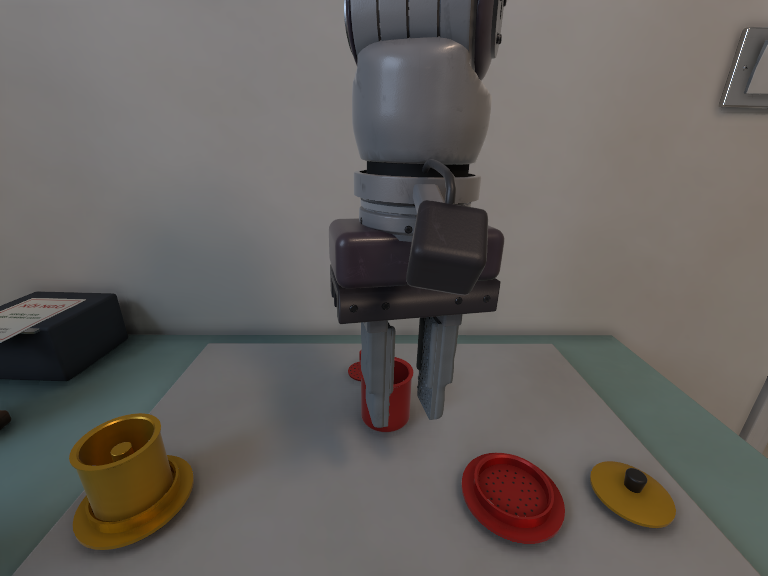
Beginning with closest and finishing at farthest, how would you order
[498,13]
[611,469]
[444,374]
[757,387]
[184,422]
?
[498,13] → [444,374] → [611,469] → [184,422] → [757,387]

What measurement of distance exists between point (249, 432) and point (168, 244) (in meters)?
0.31

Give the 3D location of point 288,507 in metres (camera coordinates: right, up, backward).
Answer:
(-0.075, -0.172, -0.281)

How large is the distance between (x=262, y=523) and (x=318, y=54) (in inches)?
19.11

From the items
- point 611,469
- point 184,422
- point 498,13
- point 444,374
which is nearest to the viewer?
point 498,13

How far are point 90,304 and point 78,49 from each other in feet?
1.02

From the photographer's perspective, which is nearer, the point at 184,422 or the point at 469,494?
the point at 469,494

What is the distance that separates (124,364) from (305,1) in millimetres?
507

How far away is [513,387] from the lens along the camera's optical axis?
1.399 ft

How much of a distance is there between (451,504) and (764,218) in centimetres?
61.4

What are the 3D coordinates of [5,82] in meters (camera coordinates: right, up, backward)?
(-0.457, 0.248, -0.433)

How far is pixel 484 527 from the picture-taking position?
0.880 feet

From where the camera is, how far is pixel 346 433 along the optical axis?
0.35 metres

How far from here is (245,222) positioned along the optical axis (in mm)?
502

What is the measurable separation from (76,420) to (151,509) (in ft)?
0.66

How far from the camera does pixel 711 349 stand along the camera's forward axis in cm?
60.0

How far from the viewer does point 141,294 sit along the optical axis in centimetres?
53.7

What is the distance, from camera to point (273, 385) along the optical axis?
0.42 meters

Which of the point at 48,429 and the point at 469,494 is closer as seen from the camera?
the point at 469,494

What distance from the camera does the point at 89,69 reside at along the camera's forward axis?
0.43 m

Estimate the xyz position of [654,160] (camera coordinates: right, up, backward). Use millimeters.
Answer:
(367, 173, -486)

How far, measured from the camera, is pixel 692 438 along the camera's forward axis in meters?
0.37

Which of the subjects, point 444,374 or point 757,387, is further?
point 757,387
